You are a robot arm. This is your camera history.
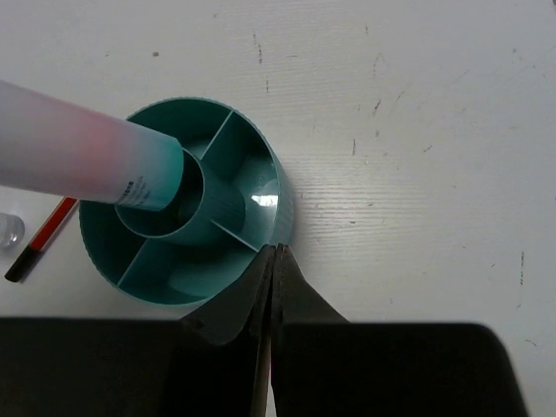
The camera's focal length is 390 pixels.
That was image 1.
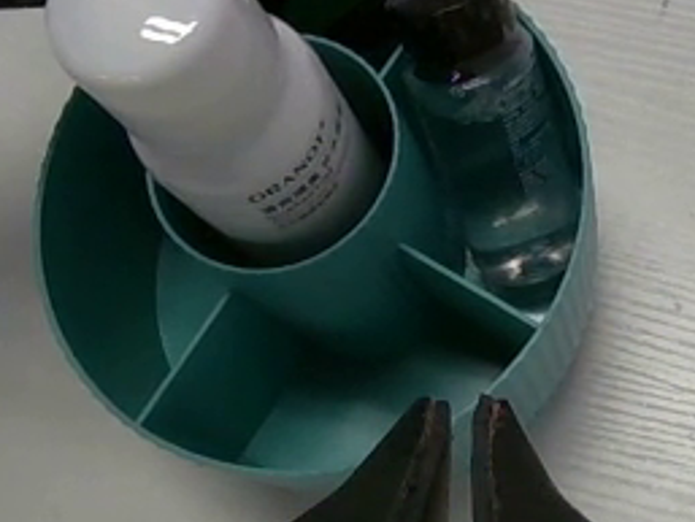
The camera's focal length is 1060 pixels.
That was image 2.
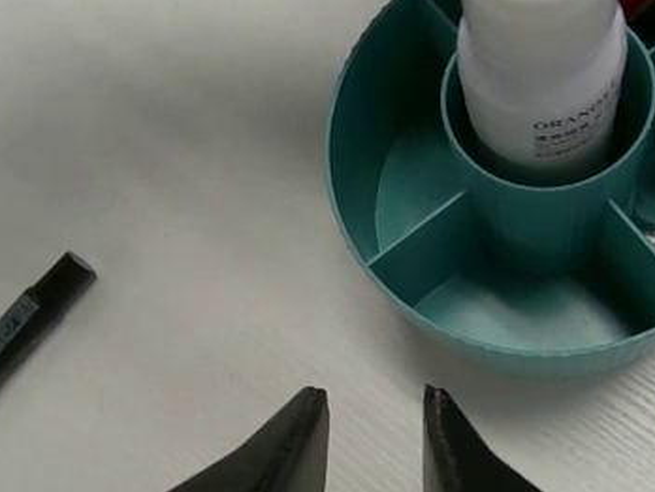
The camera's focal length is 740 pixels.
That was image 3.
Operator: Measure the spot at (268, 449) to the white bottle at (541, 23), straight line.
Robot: 108 millimeters
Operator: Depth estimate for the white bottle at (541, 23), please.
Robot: 159 millimeters
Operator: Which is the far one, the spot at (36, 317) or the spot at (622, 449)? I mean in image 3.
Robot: the spot at (36, 317)
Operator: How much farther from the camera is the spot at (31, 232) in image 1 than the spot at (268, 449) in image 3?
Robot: 289 millimeters
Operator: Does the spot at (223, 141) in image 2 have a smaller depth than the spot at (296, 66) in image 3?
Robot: yes
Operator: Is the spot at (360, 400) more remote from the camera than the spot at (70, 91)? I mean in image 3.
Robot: no
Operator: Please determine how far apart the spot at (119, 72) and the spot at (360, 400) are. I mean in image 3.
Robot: 219 millimeters
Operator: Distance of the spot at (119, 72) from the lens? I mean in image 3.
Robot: 411 millimeters
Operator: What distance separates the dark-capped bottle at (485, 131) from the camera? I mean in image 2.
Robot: 274 millimeters
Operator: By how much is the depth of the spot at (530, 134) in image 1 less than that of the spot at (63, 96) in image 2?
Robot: 101 millimeters
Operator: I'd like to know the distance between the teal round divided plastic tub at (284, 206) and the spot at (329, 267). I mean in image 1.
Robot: 78 millimeters
